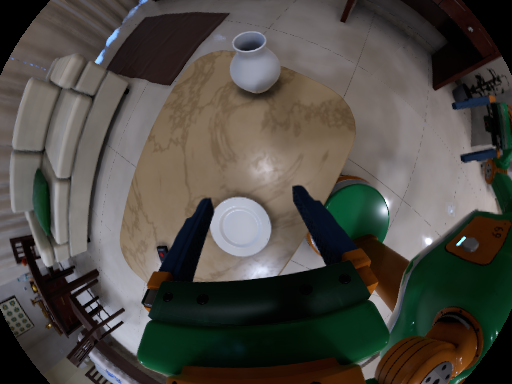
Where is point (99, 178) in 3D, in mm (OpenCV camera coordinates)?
(-1273, -110, 960)

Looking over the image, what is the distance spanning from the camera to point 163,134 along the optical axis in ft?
1.635

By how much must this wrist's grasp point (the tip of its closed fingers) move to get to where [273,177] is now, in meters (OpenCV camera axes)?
(0.052, -0.048, 0.302)

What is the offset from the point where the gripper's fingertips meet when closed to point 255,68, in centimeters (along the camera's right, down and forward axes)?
(0.2, -29.2, 15.2)

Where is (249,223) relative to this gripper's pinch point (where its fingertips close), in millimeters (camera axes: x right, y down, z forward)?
(-15, 83, 314)

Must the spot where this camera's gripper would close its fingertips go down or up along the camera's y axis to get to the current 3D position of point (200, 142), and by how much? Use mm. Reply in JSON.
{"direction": "up", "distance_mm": 159}

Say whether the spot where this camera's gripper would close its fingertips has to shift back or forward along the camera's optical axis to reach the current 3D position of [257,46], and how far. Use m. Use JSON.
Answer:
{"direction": "forward", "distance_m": 0.154}

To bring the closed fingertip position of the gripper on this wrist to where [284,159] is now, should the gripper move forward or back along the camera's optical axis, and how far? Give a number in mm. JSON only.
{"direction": "forward", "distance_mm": 295}

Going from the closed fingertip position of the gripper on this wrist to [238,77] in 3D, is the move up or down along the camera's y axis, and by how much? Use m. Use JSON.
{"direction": "up", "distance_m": 0.292}

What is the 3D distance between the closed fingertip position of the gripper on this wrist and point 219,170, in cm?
34.1

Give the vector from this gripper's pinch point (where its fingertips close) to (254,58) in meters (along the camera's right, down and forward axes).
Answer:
(0.000, -0.302, 0.126)

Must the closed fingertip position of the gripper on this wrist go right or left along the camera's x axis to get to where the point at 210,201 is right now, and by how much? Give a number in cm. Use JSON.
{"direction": "left", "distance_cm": 4.1}

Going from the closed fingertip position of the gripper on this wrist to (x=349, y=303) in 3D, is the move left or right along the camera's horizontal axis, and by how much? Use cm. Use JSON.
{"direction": "right", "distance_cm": 3.4}

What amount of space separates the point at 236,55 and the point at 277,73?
0.114 metres

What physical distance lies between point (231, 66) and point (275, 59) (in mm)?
113

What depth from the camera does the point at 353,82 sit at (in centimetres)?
71.4

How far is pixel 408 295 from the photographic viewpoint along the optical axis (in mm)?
135

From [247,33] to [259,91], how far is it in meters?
0.172

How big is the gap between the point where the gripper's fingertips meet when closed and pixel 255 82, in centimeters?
33.4

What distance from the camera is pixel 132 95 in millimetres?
870
